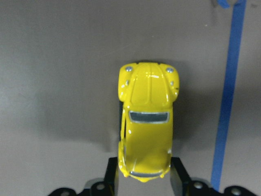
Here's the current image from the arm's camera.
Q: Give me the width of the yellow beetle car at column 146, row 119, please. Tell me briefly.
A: About 39 millimetres.
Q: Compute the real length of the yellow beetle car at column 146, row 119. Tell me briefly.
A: around 91 millimetres
